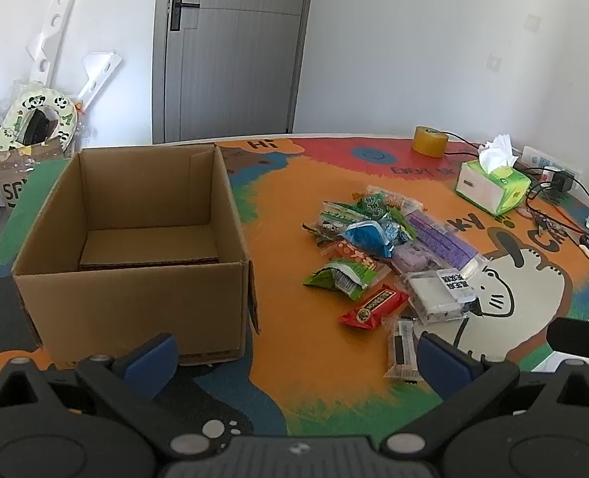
Compare the depth of point [564, 51] and point [229, 318]; which is closer to the camera?
point [229, 318]
Point to the blue packet, then give the depth in metres.
[368, 233], 0.376 m
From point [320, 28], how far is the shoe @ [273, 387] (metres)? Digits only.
No shoe in this image
is point [576, 43] nearer to camera compared to the green packet @ [342, 275]
No
Please report the distance between the lens and point [74, 224]. Report lengths in metres. Digits only.
0.308
Does the photo show a red bar?
Yes
